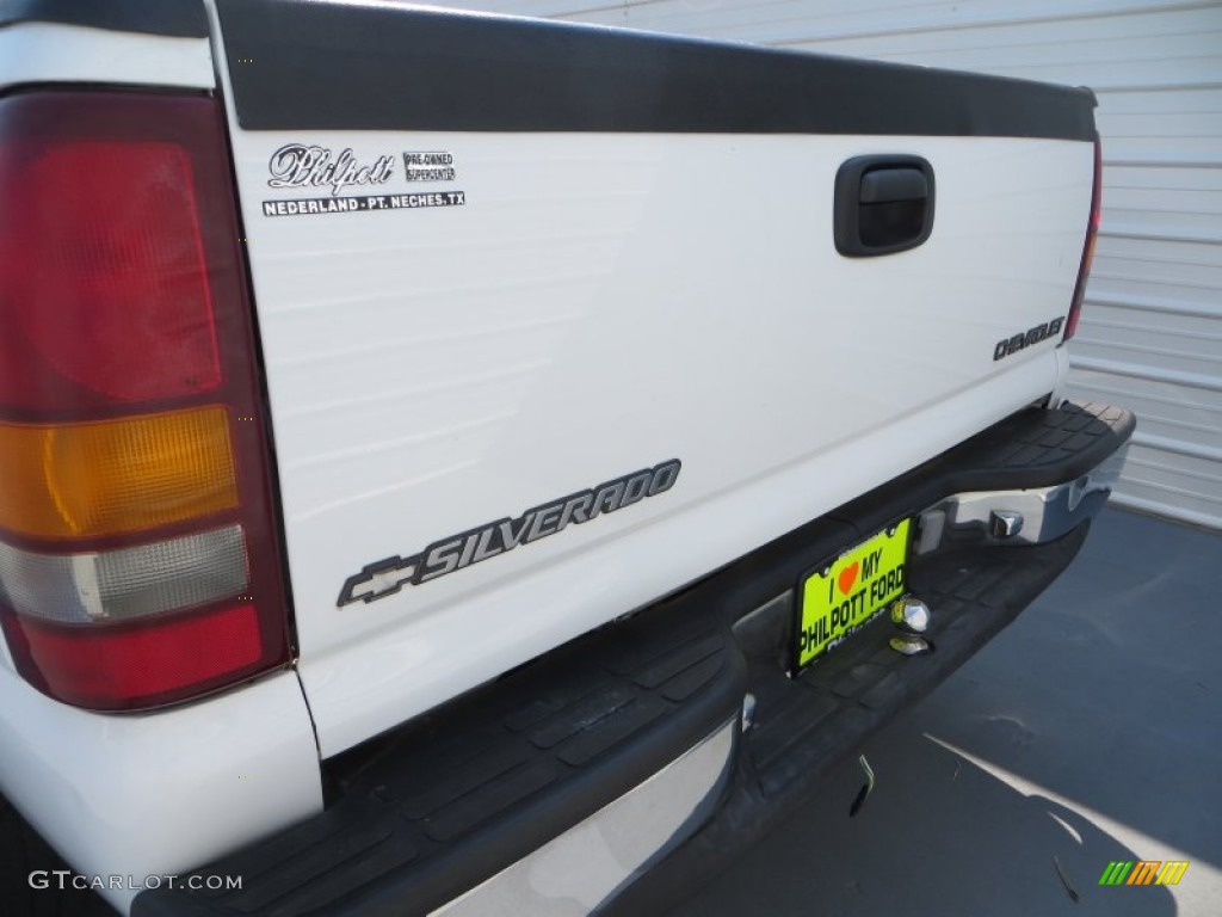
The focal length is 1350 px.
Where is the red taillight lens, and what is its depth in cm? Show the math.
Location: (1087, 245)
Endpoints: (1066, 340), (1098, 140)
Apparent span = sqrt((1098 - 1066)^2 + (340 - 140)^2) = 203 px
True span: about 39.5 cm
Distance from the camera = focal length * true span / apparent span = 1350 * 39.5 / 203 = 262.7 cm
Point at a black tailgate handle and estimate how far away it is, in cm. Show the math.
Location: (882, 204)
Endpoints: (837, 251), (926, 160)
Apparent span = sqrt((926 - 837)^2 + (251 - 160)^2) = 127 px
True span: about 18.1 cm
Distance from the camera = focal length * true span / apparent span = 1350 * 18.1 / 127 = 192.4 cm
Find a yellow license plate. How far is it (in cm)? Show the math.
Location: (851, 592)
Endpoints: (797, 658), (908, 519)
Apparent span = sqrt((908 - 797)^2 + (658 - 519)^2) = 178 px
True span: about 27.8 cm
Distance from the camera = focal length * true span / apparent span = 1350 * 27.8 / 178 = 210.8 cm
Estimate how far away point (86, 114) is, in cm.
124.8
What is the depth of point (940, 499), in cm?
231.0
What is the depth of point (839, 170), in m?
1.852
